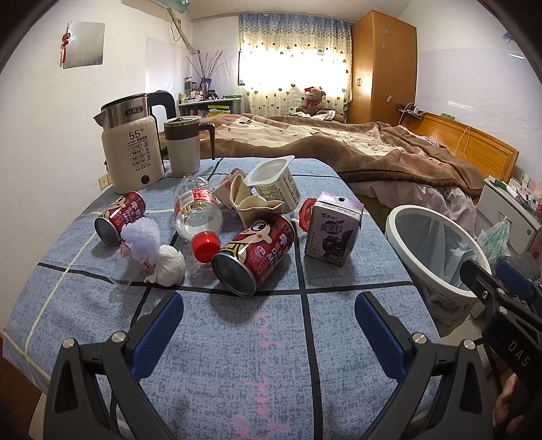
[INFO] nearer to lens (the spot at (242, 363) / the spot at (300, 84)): The spot at (242, 363)
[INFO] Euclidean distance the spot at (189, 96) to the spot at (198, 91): 0.17 m
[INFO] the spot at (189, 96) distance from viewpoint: 2.06 m
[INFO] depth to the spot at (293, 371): 0.14 m
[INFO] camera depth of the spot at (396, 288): 0.20 m
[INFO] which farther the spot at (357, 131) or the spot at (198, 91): The spot at (198, 91)
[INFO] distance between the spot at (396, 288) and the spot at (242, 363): 0.18 m
